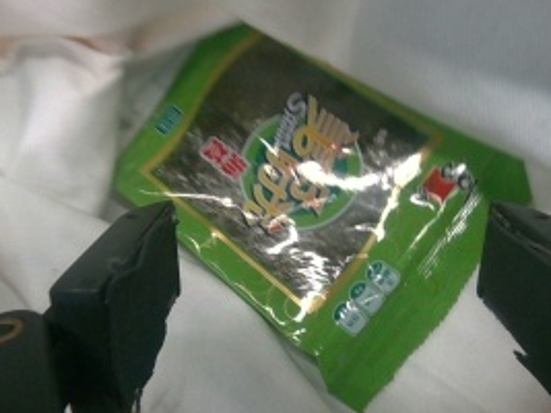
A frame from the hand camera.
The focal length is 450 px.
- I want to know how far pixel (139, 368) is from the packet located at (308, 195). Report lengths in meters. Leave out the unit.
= 0.118
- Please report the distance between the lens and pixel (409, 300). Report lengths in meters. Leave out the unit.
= 0.167
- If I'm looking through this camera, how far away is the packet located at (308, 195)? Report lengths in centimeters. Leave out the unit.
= 18.1
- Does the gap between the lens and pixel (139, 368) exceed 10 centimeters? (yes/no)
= No
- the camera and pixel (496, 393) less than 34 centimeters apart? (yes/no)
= Yes
